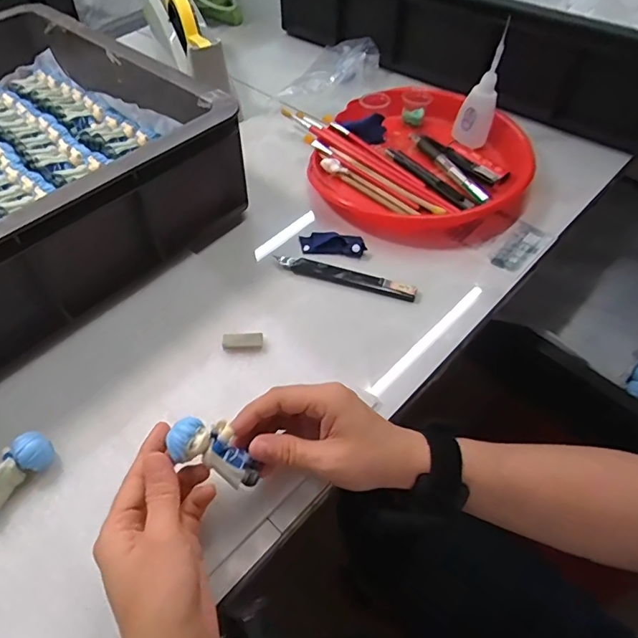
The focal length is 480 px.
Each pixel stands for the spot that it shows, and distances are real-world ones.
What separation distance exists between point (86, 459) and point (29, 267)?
169 mm

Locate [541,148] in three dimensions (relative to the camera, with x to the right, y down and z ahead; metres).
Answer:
(0.267, -0.206, 0.595)

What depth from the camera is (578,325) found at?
25.31 inches

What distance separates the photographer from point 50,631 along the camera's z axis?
11.33 inches

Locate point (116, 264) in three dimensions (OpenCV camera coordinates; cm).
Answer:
(-18.8, -5.0, 43.0)

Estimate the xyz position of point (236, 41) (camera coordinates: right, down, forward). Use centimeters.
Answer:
(-13.4, -44.3, 75.4)

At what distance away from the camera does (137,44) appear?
0.786 m

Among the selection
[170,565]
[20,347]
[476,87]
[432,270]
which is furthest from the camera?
[476,87]

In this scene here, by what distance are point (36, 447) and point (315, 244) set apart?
1.005 feet

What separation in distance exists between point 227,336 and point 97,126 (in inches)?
12.77

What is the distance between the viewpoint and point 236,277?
1.536 ft

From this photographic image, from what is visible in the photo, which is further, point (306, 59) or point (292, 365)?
point (306, 59)

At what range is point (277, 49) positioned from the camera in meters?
0.776

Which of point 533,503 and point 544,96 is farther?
point 544,96

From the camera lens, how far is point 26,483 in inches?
13.29

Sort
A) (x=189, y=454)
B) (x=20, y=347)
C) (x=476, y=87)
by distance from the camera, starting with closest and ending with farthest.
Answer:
(x=189, y=454) < (x=20, y=347) < (x=476, y=87)

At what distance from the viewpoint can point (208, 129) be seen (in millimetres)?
411

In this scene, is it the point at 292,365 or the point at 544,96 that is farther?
the point at 544,96

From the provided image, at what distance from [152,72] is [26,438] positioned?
366mm

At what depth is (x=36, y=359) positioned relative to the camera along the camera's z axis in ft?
1.322

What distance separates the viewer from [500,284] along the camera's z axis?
1.525 ft

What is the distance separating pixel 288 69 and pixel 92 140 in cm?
35.6

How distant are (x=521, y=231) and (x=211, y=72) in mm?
410
